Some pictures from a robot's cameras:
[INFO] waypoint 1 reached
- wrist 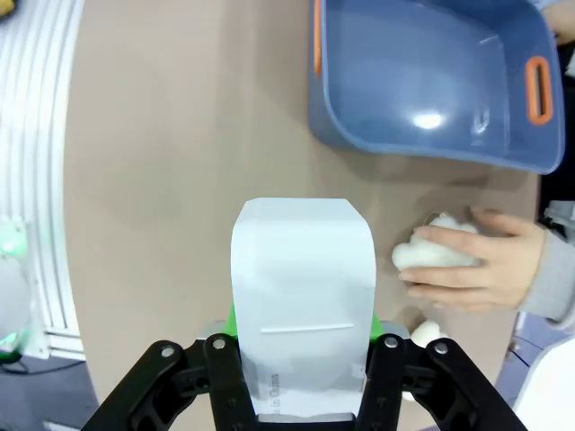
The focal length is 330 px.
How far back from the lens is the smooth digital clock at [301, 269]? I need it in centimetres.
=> 9.7 cm
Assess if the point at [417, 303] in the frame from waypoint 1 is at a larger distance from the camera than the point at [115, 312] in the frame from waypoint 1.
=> yes
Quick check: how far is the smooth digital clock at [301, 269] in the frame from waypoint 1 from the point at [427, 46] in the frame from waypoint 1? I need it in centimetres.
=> 33.6 cm
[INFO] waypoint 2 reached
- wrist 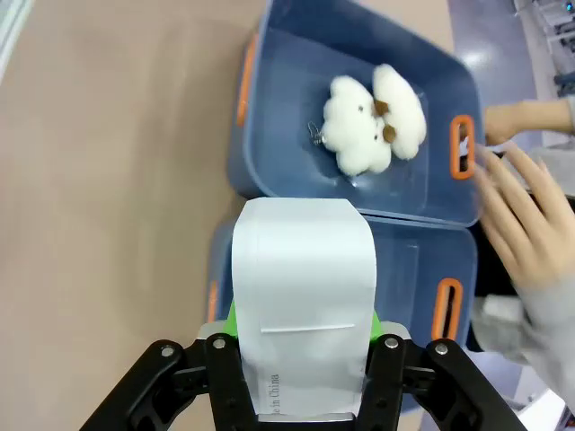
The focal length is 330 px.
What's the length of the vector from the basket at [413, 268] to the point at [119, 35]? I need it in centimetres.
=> 42.5 cm
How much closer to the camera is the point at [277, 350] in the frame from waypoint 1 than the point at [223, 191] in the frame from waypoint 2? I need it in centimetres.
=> 19.8 cm
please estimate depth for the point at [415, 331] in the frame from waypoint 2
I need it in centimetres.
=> 36.9 cm
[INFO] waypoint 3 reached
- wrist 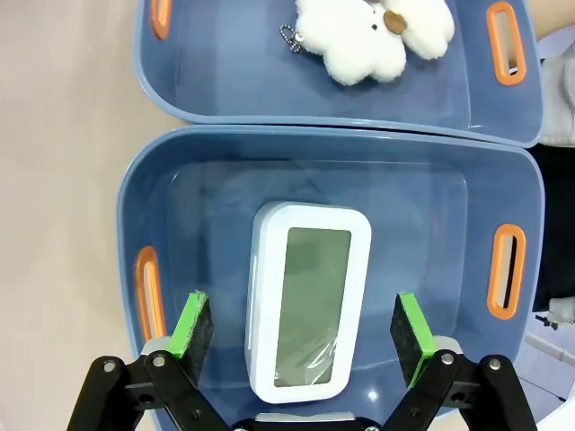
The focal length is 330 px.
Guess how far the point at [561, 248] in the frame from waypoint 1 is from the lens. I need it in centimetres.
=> 24.1 cm
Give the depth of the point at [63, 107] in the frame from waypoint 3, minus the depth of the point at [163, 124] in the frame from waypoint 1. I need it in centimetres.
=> -8.2 cm
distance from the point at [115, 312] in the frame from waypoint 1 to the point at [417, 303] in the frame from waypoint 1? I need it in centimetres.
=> 34.0 cm
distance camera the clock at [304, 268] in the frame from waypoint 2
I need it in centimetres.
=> 9.7 cm
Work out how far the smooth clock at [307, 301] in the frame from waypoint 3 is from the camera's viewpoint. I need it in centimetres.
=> 19.7 cm
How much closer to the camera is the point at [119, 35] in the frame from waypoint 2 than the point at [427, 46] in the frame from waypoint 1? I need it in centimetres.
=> 5.3 cm
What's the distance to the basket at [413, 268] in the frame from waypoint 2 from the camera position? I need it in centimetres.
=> 38.1 cm
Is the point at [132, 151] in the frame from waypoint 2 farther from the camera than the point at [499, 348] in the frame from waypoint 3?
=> yes
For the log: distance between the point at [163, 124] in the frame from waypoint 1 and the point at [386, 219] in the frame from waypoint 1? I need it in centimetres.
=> 24.4 cm
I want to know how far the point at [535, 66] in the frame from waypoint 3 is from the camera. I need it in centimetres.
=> 18.3 cm
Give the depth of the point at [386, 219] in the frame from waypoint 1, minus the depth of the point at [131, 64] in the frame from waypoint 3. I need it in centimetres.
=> 12.2 cm
